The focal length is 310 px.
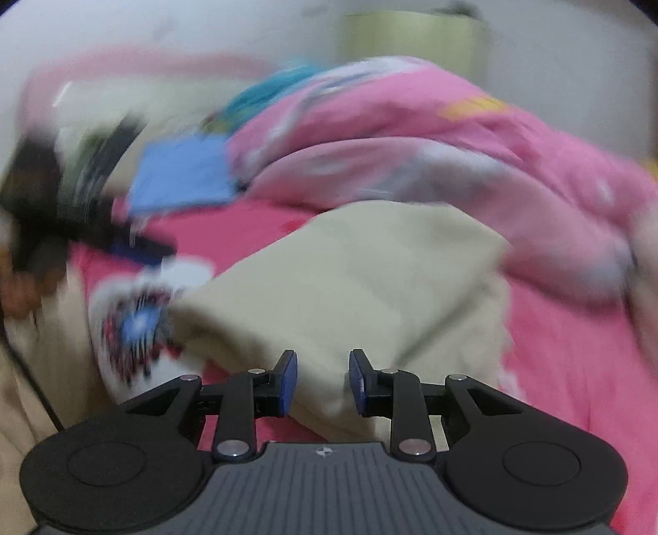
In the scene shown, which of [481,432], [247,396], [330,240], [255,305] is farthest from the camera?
[330,240]

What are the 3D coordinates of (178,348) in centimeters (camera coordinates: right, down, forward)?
(-13.5, 7.1, 25.4)

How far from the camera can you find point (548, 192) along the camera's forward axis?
40.2 cm

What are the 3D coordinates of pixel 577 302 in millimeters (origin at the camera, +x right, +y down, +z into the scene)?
(353, 43, 343)

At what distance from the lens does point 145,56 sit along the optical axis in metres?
0.917

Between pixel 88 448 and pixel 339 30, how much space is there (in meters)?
2.548

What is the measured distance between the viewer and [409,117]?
1.719 ft

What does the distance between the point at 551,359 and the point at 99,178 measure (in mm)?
1088

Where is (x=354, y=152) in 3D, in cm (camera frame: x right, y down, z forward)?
(4.7, -21.4, 55.9)

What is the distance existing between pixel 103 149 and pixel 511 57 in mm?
2548

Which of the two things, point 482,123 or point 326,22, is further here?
point 326,22

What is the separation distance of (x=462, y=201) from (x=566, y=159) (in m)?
0.264

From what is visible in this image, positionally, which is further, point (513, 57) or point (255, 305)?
point (513, 57)

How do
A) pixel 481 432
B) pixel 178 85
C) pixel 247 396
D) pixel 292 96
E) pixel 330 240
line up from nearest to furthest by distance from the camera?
pixel 481 432 < pixel 247 396 < pixel 330 240 < pixel 292 96 < pixel 178 85

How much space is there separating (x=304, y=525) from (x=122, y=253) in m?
0.229

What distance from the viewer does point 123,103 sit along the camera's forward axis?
91.5cm

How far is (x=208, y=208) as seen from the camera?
64.3 centimetres

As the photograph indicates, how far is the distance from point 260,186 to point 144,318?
1.517ft

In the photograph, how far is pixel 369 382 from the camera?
0.322 ft

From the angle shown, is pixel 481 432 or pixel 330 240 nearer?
pixel 481 432

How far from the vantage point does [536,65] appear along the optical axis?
1574 mm

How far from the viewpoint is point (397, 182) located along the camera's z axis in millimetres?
519

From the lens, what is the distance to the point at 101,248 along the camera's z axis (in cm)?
18.7
